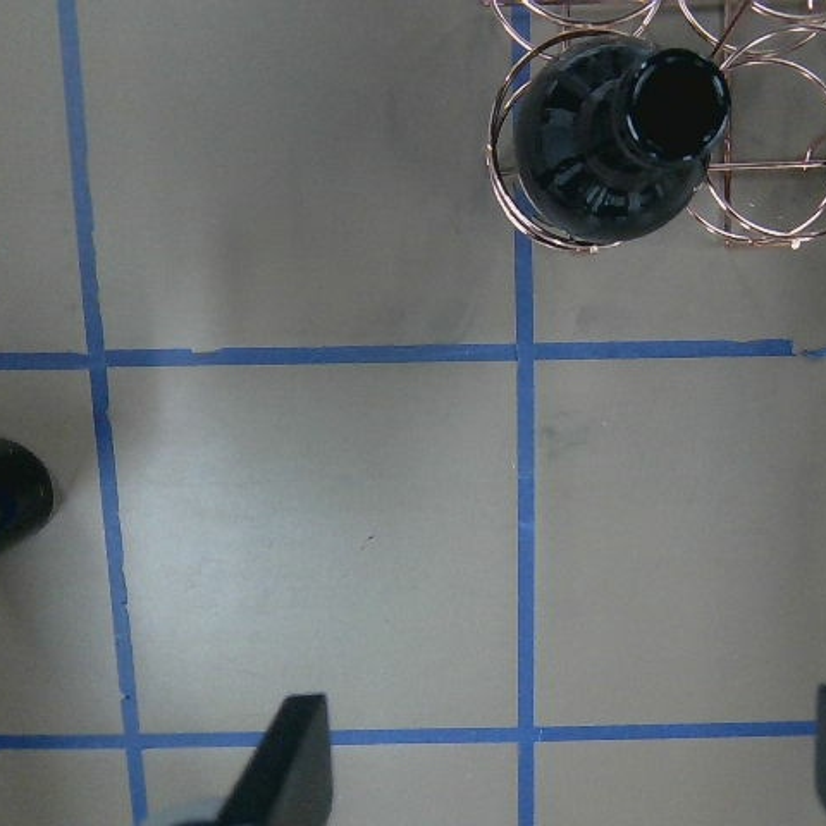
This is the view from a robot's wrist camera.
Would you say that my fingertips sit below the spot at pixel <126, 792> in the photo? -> No.
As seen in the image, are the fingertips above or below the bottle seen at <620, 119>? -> The fingertips appear below the bottle seen at <620, 119> in the image.
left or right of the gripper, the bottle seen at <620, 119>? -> Aligning the TCP with the bottle seen at <620, 119> requires a shift to the right.
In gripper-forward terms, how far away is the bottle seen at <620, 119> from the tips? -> Ignoring sideways offset, the bottle seen at <620, 119> is ahead of the fingertips along the approach axis by 0.052 metres.
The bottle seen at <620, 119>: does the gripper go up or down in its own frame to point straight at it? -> For pointing at the bottle seen at <620, 119>, the required vertical shift in gripper coordinates is up.
